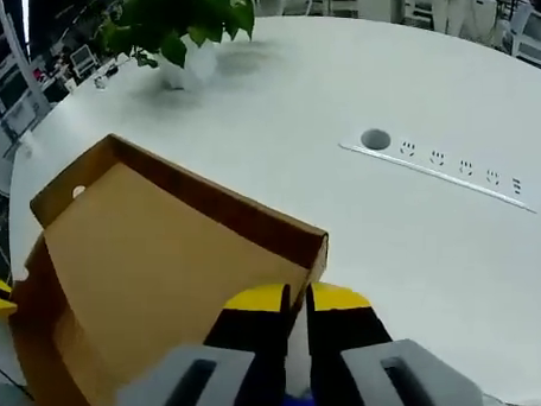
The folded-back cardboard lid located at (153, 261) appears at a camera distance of 18.3 cm.
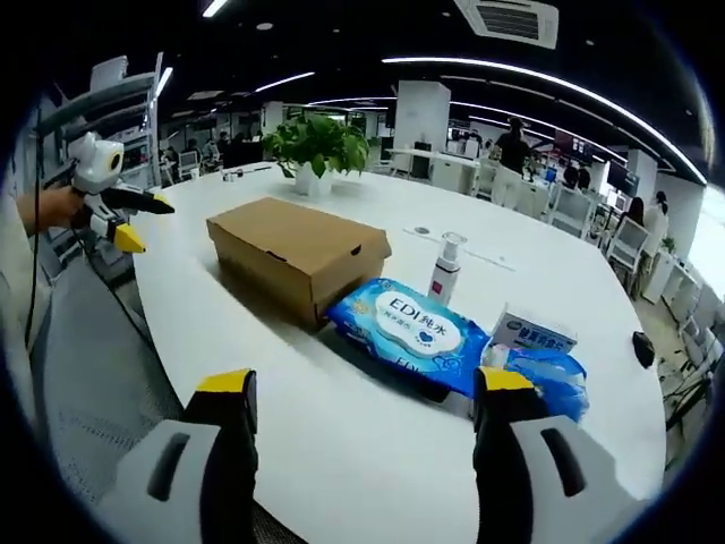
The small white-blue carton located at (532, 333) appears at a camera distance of 23.4 cm.
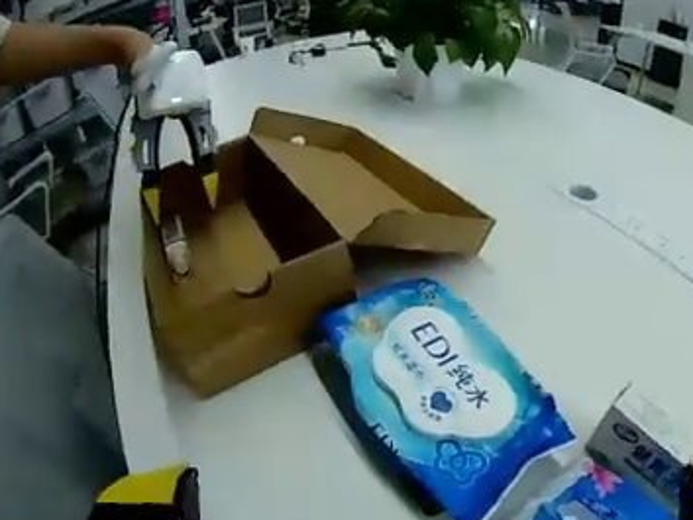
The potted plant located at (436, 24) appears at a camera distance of 66.3 cm.
